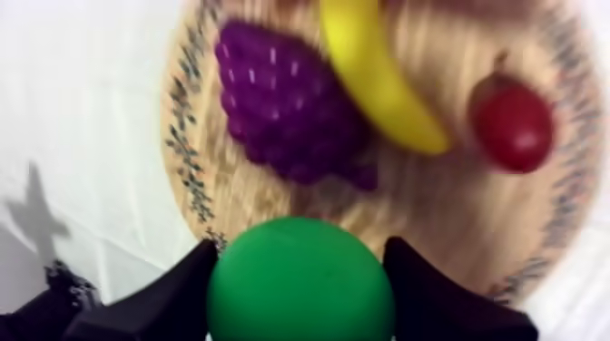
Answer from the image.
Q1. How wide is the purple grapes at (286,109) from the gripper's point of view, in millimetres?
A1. ~64 mm

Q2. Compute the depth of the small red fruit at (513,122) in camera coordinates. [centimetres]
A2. ~15.3 cm

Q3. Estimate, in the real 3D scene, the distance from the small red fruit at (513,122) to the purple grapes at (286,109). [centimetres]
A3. ~11.6 cm

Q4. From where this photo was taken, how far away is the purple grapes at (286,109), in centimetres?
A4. ~18.0 cm

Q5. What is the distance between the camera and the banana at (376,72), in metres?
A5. ~0.171 m

